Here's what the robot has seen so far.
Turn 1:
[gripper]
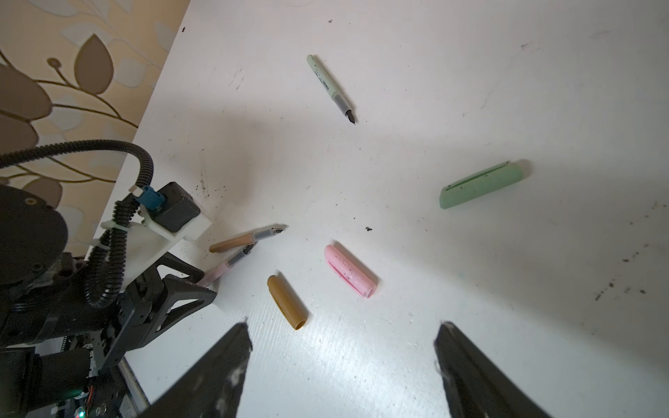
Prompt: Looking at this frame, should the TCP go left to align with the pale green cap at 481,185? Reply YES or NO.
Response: NO

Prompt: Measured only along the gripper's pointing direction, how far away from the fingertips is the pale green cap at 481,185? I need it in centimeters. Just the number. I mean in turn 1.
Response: 10.5

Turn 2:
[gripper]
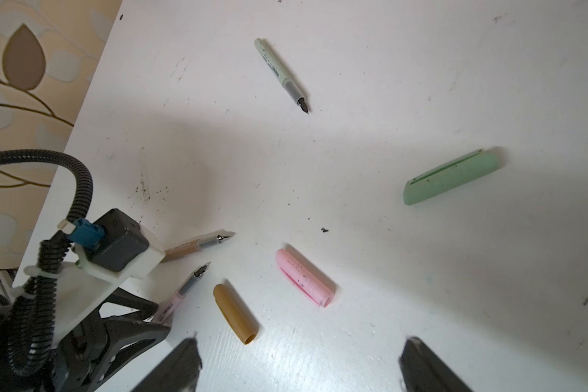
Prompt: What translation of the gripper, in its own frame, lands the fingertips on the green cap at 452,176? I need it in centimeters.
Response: 10.3 to the right, then 3.0 up, then 10.1 forward

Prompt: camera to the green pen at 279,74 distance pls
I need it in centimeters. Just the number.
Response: 26.7

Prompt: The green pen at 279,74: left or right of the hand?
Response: left

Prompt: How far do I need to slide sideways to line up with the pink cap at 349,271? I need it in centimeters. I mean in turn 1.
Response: 0.7 to the right

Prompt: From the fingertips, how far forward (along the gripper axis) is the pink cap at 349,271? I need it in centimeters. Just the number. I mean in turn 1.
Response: 10.0

